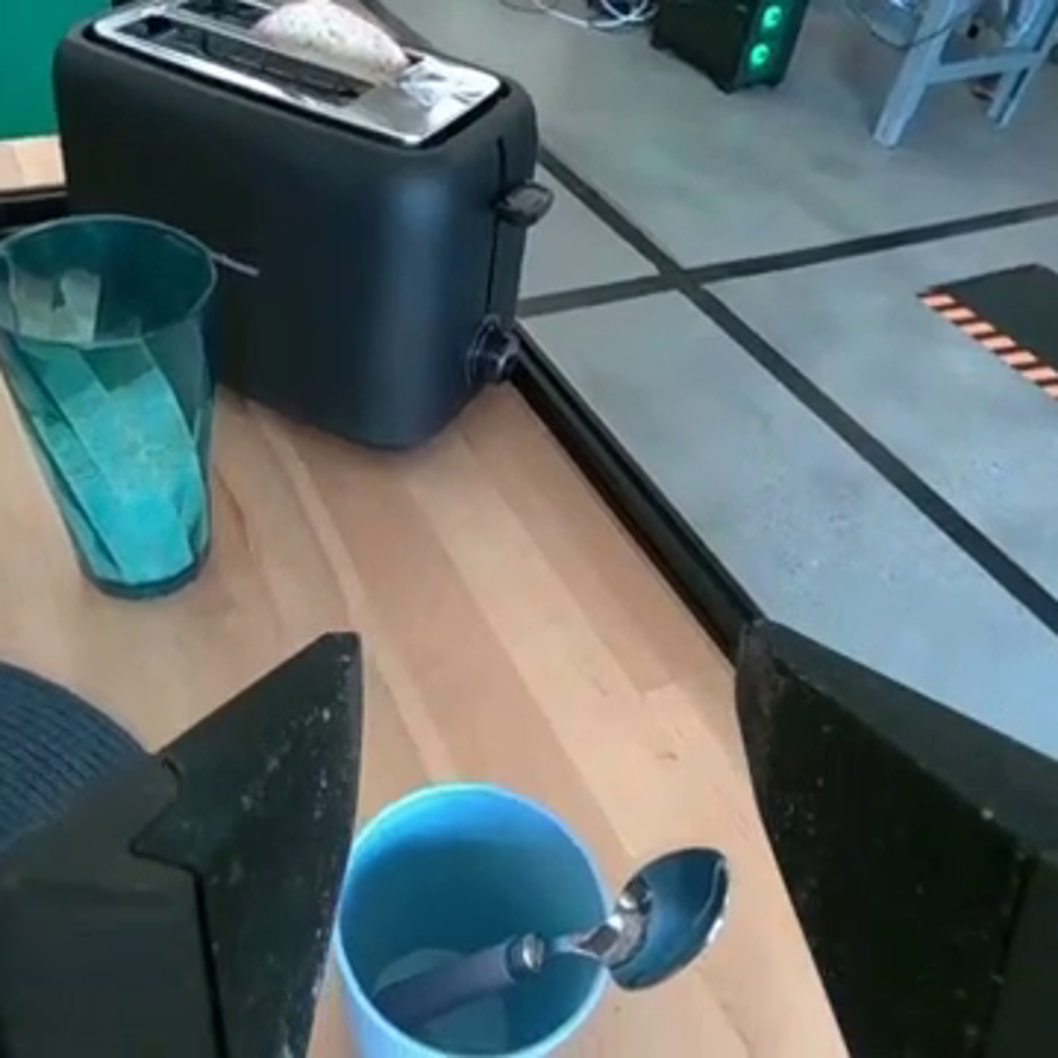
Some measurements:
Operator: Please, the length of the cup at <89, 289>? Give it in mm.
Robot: Roughly 156 millimetres.
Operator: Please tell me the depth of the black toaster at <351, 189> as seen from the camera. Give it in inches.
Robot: Roughly 16.7 inches.
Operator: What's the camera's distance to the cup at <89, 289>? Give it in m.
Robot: That's 0.398 metres.
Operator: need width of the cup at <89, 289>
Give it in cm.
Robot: About 7.2 centimetres across.
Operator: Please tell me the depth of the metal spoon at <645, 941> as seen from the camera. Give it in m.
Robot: 0.236 metres, roughly.
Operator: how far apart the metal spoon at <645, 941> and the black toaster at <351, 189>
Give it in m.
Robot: It's about 0.328 metres.
